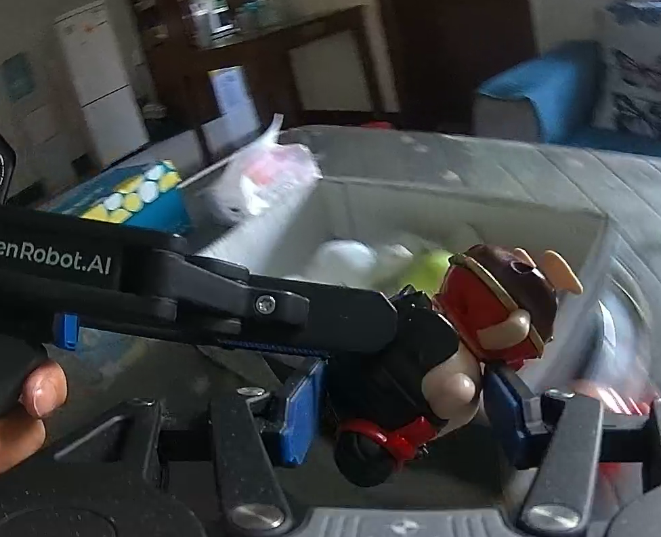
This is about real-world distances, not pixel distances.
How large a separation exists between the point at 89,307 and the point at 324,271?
0.940 feet

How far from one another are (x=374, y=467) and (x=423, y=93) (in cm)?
272.5

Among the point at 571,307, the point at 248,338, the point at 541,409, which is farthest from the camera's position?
the point at 571,307

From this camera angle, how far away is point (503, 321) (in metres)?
0.14

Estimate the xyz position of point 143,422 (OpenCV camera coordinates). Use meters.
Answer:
(-0.034, 0.027, 0.084)

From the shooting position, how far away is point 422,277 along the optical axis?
1.119ft

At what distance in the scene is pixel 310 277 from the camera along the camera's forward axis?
1.268ft

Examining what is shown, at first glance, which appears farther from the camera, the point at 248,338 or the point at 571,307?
the point at 571,307

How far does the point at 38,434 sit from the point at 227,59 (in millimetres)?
2471

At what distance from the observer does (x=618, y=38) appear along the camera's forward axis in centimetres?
129.9

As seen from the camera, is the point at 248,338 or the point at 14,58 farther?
the point at 14,58

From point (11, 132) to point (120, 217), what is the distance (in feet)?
14.08

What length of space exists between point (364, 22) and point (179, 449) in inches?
108.50

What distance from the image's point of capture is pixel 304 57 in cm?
293.8

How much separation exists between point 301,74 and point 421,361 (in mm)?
3165

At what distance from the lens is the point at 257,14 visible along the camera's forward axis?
2.67m

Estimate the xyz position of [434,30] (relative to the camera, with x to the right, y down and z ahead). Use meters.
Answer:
(0.513, -1.243, 2.378)

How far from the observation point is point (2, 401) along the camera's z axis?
134mm

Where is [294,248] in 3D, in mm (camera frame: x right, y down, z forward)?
(-35, -19, 480)

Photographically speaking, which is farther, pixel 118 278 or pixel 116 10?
pixel 116 10

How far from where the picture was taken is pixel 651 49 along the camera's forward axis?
121.1cm

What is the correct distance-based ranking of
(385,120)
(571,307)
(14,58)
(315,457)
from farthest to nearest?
1. (14,58)
2. (385,120)
3. (315,457)
4. (571,307)

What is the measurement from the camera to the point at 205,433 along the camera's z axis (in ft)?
0.30
